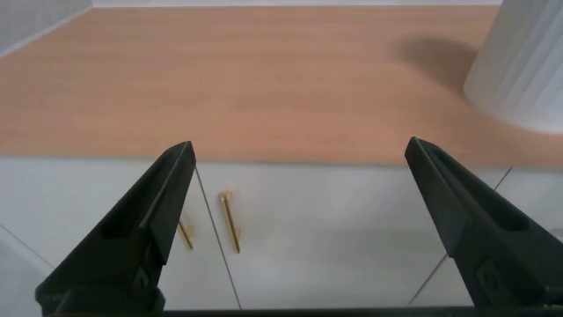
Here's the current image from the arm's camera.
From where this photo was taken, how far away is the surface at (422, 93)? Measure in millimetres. 394 mm, roughly.
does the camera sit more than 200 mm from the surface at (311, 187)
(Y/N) Y.
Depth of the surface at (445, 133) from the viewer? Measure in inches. Approximately 13.0 in.
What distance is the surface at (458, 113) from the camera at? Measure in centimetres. It's about 35.9 cm away.
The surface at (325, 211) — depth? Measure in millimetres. It's roughly 388 mm from the lens.
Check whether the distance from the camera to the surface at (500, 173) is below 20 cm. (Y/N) N.
